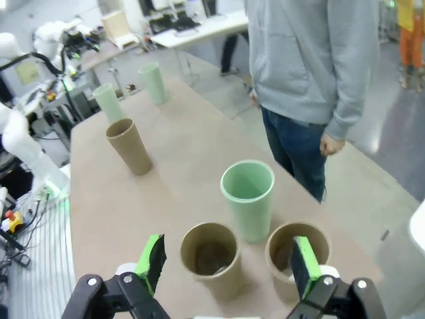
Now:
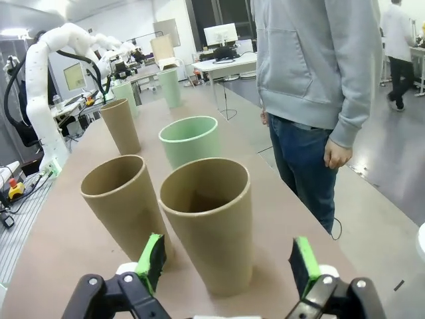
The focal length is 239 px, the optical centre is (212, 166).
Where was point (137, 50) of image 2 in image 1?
[91, 33]
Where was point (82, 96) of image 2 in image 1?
[40, 90]
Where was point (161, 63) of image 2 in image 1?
[118, 42]
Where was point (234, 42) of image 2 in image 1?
[183, 4]
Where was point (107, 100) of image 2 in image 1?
[70, 91]
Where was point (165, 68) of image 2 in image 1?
[124, 46]
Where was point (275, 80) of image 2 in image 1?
[273, 80]
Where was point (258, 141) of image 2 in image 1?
[228, 106]
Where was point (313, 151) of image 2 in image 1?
[310, 143]
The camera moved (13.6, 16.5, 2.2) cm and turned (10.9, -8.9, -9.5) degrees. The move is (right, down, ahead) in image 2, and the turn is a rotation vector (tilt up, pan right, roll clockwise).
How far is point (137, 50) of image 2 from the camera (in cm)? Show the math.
Same point in image 1: (91, 33)
Lens distortion: too large to triangulate
Estimated depth ≈ 243.4 cm
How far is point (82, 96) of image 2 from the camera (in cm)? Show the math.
Same point in image 1: (40, 90)
Lens distortion: too large to triangulate
Estimated depth ≈ 284.5 cm
